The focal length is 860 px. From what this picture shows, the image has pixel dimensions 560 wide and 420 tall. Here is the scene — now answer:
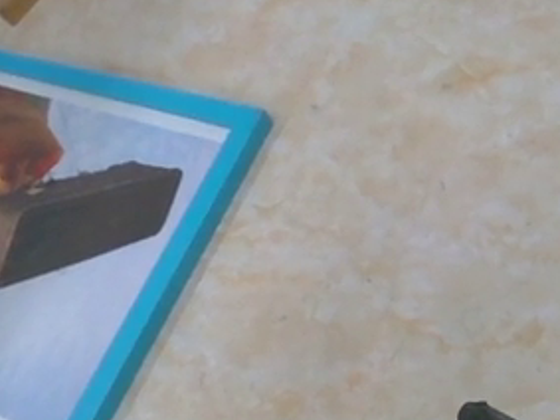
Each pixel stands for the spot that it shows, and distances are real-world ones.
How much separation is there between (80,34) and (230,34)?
165 mm

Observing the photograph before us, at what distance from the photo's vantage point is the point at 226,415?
0.577 meters

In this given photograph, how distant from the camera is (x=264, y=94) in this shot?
2.316ft

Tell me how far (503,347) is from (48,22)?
556mm

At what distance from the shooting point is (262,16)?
0.750m

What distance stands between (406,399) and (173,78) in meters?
0.359

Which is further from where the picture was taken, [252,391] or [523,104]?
[523,104]

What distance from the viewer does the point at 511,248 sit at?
0.567 metres

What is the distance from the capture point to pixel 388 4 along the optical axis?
707 mm

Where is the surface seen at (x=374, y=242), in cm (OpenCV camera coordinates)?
(6.5, 2.4, 60.4)

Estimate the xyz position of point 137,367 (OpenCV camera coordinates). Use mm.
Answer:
(-106, 116, 619)

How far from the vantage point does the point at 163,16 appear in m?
0.796

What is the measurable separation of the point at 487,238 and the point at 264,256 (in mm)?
159

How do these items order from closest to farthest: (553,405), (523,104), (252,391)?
1. (553,405)
2. (252,391)
3. (523,104)

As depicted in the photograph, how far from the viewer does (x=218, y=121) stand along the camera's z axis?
0.701 metres

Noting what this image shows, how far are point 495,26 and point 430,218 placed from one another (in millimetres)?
163

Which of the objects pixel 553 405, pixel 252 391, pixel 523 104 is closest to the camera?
pixel 553 405

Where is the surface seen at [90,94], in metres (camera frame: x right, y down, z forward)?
(-0.173, -0.103, 0.776)

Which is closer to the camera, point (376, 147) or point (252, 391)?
point (252, 391)

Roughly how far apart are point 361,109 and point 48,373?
312 millimetres

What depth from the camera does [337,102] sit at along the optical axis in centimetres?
67.7

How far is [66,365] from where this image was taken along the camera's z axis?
0.639m
